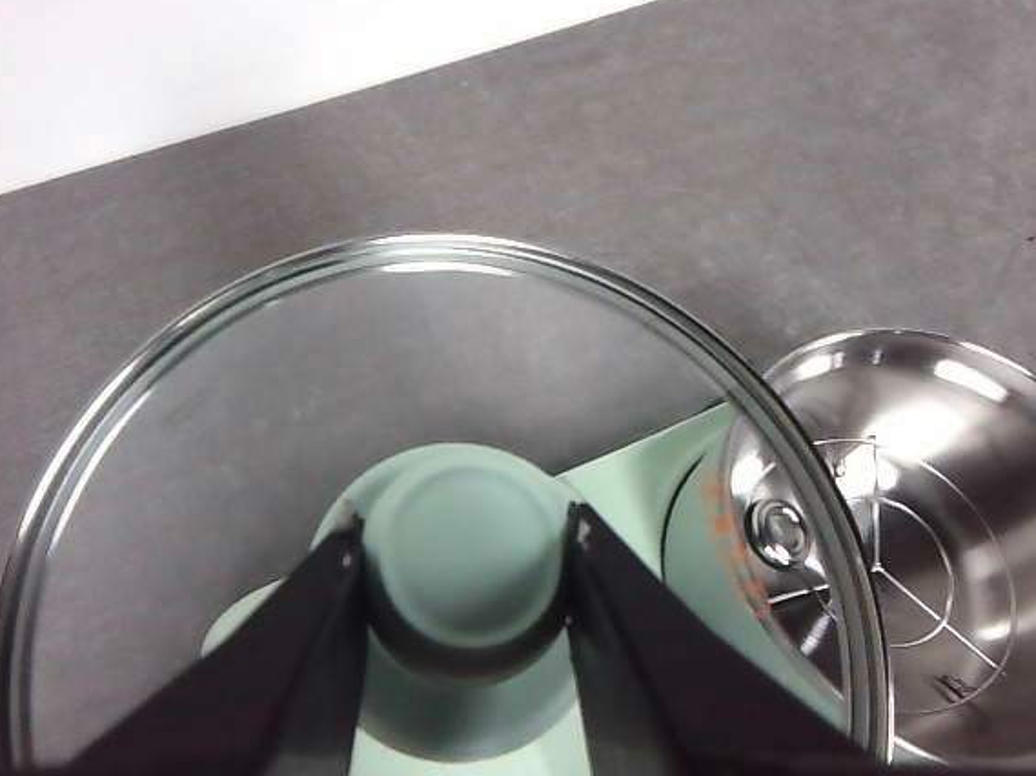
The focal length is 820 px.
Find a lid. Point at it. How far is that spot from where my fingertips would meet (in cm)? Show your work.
Where the fingertips would meet: at (473, 538), depth: about 12.3 cm
Lid: at (519, 365), depth: about 46.5 cm
Forward = object depth - fingertip depth = 46.5 - 12.3 = 34.2 cm
Right of the fingertips: about 2.9 cm
Down from the fingertips: about -1.5 cm
Straight-line distance = sqrt(forward^2 + right^2 + down^2) = sqrt(34.2^2 + 2.9^2 + (-1.5)^2) = 34.4 cm
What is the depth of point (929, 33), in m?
0.623
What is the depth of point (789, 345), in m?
0.483
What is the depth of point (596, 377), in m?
0.461
